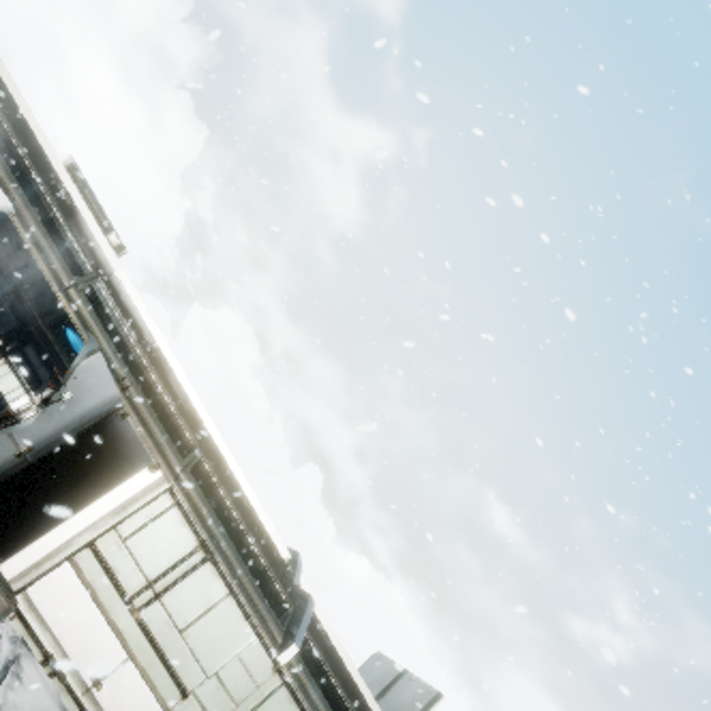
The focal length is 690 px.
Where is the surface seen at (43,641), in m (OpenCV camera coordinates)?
(-4.62, 4.17, 9.96)

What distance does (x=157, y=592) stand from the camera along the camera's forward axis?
35.4 ft

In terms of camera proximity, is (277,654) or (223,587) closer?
(223,587)

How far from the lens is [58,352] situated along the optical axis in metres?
16.8

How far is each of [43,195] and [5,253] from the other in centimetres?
544

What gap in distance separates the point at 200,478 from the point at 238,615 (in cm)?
550

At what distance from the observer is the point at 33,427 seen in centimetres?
966

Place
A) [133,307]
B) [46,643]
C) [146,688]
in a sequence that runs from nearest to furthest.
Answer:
[46,643] → [146,688] → [133,307]

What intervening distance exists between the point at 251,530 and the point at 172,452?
10.8 feet

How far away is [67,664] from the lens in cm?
1011

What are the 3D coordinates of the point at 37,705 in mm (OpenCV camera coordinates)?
(-4176, 4520, 8859)

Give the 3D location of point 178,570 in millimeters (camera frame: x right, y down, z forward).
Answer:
(-2889, 3413, 10965)

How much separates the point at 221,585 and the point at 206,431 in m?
3.72

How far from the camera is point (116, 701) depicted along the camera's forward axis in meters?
10.4

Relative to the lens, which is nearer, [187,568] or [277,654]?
[187,568]

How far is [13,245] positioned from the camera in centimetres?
1601

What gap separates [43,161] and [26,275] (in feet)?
14.8

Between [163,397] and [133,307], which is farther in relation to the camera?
[133,307]

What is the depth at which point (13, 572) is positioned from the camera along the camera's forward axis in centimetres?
992

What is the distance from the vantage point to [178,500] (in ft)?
36.1

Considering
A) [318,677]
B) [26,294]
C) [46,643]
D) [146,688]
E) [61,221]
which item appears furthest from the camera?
[318,677]

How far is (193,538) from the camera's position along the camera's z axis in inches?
437

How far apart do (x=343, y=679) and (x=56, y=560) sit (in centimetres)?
753
